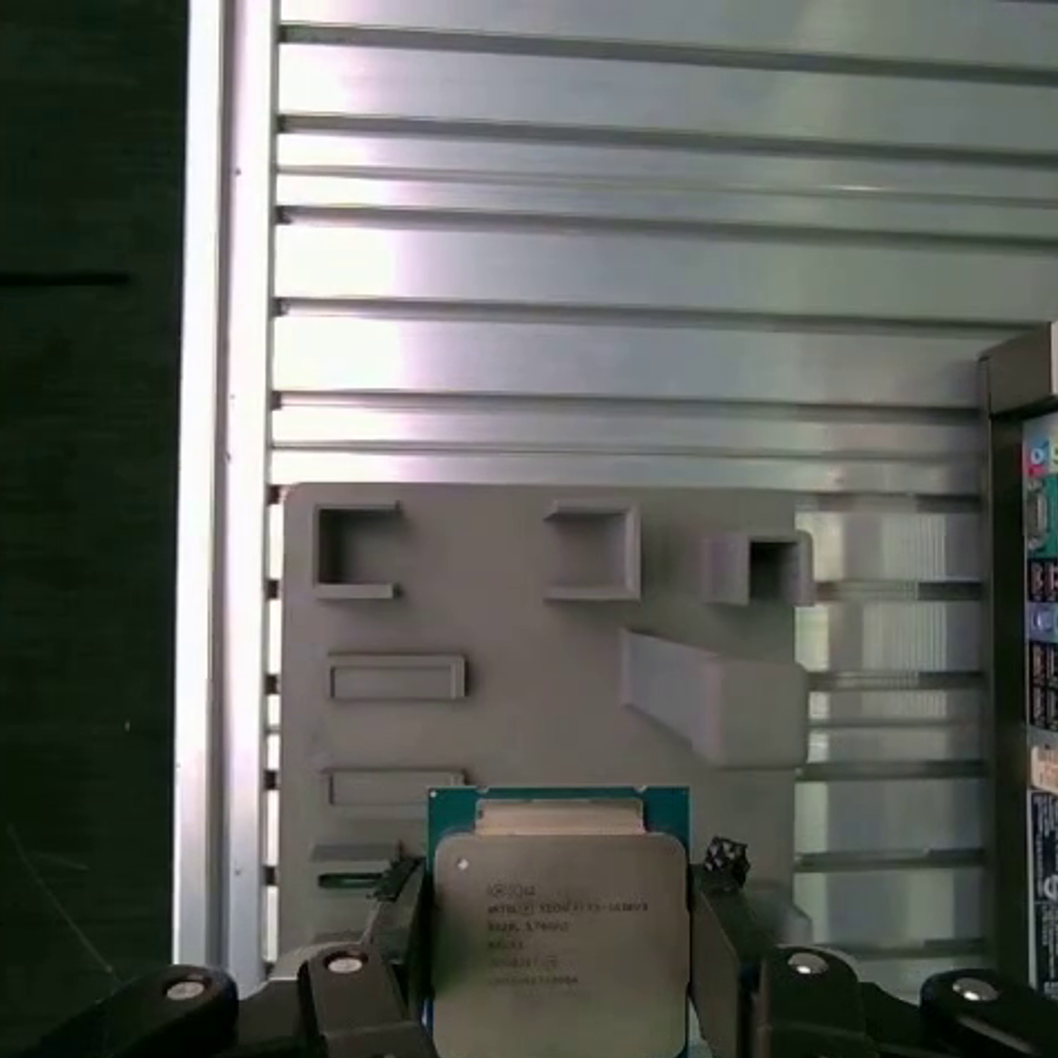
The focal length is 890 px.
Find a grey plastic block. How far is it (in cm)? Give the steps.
Position in the image: (737, 708)
Edge pixels: (702, 757), (721, 656)
Size in the image = √((721 − 702)² + (757 − 656)²) = 103 px
Real size ≈ 2.8 cm
Depth = focal length × real size ÷ size in the image = 890 × 2.8 ÷ 103 = 24.2 cm
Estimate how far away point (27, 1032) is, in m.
1.148
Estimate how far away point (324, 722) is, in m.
0.364
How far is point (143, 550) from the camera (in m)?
1.180
